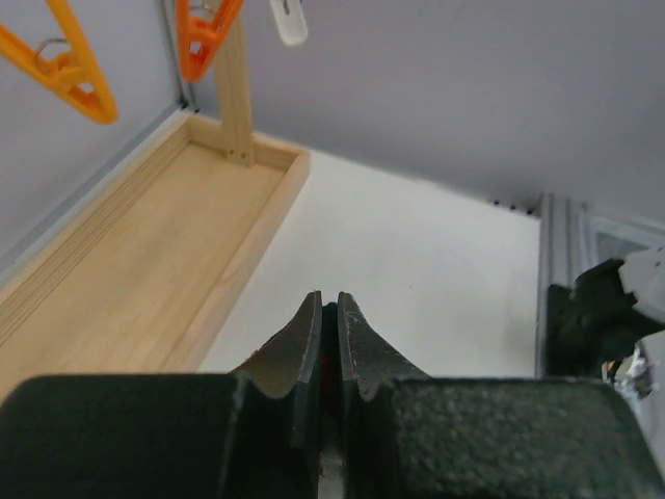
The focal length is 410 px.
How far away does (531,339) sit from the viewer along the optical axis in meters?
0.554

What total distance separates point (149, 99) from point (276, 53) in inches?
10.06

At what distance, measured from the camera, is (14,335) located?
47.8 centimetres

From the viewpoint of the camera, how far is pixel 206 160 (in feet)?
2.299

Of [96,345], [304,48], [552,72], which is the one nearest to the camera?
[96,345]

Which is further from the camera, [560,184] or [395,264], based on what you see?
[560,184]

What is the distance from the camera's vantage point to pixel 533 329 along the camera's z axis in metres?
0.565

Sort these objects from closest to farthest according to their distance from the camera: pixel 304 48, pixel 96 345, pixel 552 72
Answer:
1. pixel 96 345
2. pixel 552 72
3. pixel 304 48

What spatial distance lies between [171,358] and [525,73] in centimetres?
62.2

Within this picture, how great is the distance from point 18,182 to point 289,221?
0.371 metres

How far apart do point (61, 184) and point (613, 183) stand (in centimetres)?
89.0

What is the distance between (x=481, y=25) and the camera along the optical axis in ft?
1.895

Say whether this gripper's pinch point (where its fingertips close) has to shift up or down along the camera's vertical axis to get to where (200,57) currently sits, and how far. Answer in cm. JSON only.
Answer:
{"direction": "up", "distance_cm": 11.7}

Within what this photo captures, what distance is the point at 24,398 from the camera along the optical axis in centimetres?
3.3

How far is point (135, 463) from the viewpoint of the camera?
0.098ft

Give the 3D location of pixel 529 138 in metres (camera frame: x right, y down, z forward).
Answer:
(0.325, -0.195, 0.676)

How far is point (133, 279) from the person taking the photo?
54.5cm

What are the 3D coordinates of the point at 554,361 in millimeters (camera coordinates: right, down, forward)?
(286, 137, 527)

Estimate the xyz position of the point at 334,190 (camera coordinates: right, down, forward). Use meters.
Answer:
(-0.001, -0.110, 0.692)

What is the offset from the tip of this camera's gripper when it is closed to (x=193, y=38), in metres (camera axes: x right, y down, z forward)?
(-0.066, -0.121, 0.044)

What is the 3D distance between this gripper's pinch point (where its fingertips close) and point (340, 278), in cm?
43.5

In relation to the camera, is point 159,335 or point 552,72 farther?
point 552,72

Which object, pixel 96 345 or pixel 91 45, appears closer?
pixel 96 345

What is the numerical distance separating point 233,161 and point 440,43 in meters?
0.382

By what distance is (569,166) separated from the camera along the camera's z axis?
68.6 cm

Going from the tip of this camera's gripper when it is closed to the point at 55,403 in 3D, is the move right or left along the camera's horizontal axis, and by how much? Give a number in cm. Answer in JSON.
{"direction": "left", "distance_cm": 2.1}

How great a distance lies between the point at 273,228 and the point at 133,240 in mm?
201
